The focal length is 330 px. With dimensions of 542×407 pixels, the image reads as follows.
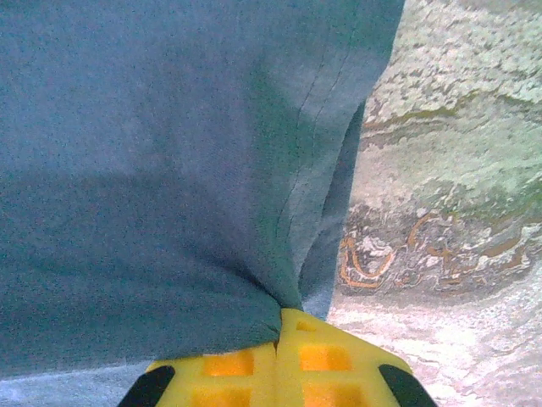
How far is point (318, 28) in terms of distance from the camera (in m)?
0.088

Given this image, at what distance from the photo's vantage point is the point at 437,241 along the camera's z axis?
4.65 inches

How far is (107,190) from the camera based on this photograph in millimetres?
97

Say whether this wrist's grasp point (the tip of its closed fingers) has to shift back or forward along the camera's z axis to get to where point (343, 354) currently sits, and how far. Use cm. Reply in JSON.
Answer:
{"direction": "back", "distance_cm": 2.3}

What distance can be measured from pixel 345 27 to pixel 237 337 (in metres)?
0.083

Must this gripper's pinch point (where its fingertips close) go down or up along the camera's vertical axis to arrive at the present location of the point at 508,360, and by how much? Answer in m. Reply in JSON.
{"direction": "down", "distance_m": 0.032}

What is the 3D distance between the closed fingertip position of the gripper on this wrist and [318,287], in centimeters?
2.8

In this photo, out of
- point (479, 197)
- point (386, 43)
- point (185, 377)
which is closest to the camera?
point (185, 377)

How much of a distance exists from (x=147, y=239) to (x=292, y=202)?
4.4cm

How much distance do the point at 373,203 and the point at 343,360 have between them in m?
0.057

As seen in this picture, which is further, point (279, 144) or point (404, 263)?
point (404, 263)

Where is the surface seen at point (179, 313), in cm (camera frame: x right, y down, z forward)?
(-2.2, 2.6, 7.8)

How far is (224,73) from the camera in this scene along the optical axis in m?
0.090

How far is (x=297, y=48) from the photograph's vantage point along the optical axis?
0.292ft

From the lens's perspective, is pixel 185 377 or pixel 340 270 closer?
pixel 185 377

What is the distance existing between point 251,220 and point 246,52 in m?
0.046

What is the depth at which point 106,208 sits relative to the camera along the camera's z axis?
9.8 cm

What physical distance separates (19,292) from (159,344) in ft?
0.145

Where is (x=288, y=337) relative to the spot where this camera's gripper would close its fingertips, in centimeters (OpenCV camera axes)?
(0.3, -0.5, -1.8)

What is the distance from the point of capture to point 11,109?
90 mm

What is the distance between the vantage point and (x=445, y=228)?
117 millimetres

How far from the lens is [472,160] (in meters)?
0.109

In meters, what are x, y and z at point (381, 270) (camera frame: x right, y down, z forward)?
(0.040, 0.024, 0.120)

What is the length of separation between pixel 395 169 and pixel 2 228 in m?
0.120

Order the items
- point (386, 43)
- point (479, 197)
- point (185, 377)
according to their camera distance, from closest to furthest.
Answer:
point (185, 377) → point (386, 43) → point (479, 197)

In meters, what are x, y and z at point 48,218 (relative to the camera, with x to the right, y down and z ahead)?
(-0.066, 0.004, 0.096)

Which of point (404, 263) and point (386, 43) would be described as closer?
point (386, 43)
